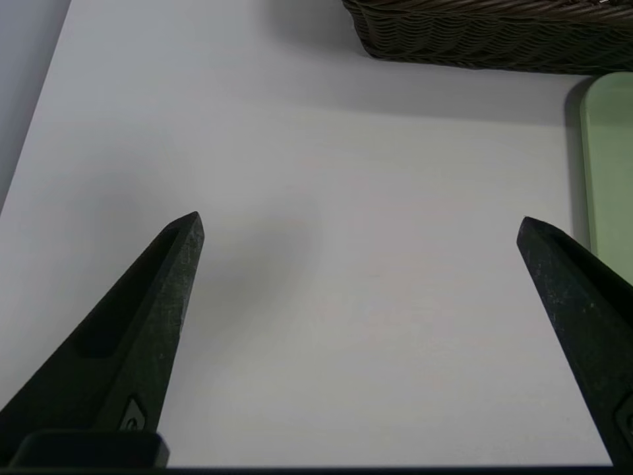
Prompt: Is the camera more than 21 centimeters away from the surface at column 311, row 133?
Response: Yep.

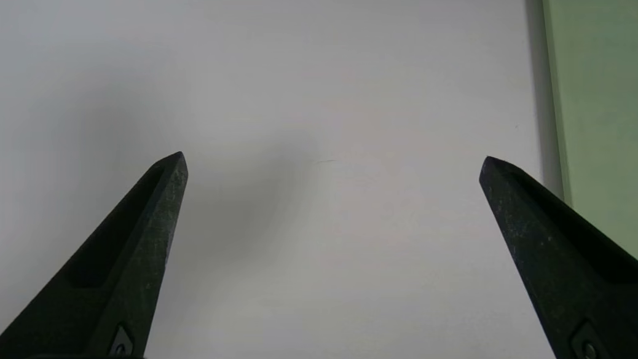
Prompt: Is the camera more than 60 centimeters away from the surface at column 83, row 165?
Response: Nope.

